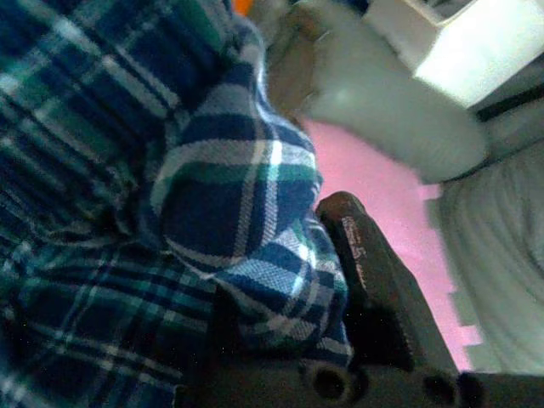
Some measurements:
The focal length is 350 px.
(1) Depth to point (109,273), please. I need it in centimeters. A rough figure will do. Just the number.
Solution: 10
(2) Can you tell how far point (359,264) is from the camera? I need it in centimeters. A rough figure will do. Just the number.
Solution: 7
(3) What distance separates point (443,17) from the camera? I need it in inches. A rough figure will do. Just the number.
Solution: 30
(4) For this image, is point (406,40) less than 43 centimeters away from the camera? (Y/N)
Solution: N
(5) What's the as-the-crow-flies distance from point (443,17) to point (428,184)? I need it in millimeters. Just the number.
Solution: 364
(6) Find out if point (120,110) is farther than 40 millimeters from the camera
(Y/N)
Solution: Y
